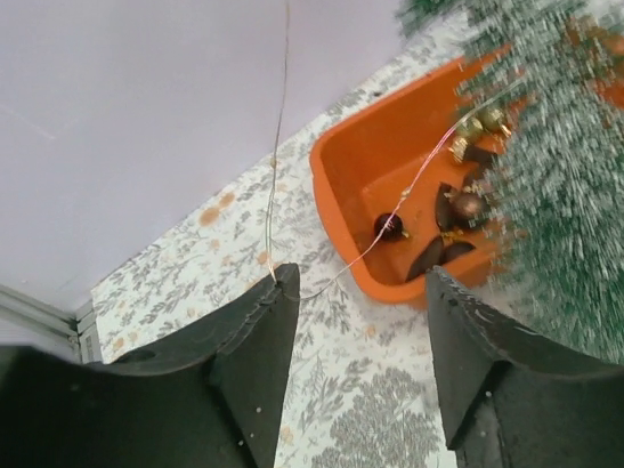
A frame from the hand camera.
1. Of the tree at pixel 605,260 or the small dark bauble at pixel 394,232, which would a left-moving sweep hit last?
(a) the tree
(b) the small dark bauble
b
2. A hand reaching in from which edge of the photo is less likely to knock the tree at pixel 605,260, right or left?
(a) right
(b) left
b
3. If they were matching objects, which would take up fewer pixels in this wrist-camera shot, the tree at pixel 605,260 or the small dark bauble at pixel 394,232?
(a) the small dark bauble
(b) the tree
a
